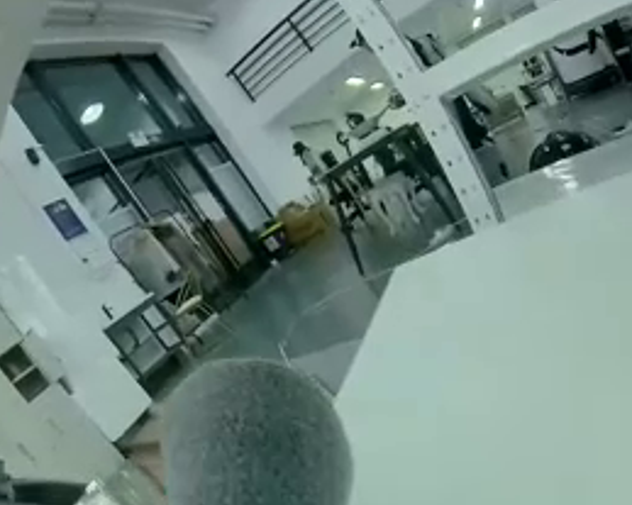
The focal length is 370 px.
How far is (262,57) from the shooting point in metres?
6.426

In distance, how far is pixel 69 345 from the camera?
95.89 inches

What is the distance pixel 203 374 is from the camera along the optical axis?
0.084 meters

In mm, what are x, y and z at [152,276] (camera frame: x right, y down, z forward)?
(-1779, 210, 3827)

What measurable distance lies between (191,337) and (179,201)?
7.441ft

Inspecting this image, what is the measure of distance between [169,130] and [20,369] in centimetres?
431.8

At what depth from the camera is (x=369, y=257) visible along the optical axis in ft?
9.508

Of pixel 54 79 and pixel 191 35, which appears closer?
pixel 54 79

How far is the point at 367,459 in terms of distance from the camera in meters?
0.261

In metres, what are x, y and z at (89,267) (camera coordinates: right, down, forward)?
(-2.213, 0.046, 3.261)

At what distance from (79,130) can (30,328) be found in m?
3.041

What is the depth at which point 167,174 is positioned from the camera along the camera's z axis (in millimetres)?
5015

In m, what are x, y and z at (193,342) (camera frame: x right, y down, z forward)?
(-1.237, 0.890, 3.540)

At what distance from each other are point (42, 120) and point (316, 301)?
4109mm

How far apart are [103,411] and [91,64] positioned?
16.867 ft

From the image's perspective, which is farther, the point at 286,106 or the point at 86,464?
the point at 286,106

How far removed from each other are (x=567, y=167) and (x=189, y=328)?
3430 mm

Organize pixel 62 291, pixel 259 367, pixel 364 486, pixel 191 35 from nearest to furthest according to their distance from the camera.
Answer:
pixel 259 367 → pixel 364 486 → pixel 62 291 → pixel 191 35

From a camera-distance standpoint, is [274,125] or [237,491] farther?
[274,125]

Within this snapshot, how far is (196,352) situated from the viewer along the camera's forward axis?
326.5 cm

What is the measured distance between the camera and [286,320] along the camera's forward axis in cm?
259.1

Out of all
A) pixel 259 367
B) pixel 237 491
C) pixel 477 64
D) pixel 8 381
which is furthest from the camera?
pixel 8 381

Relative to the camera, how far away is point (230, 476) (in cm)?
6.2
